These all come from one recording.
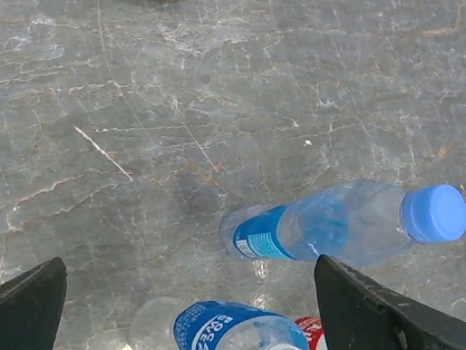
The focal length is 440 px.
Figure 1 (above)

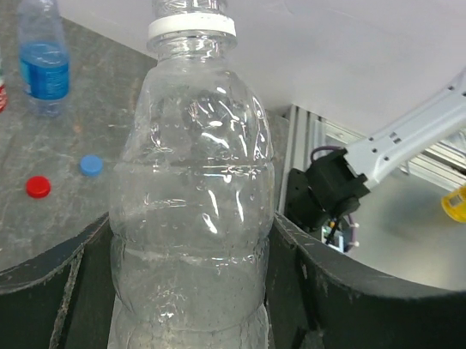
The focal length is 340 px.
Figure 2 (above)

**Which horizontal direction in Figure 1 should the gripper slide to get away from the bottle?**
left

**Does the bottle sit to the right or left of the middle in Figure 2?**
left

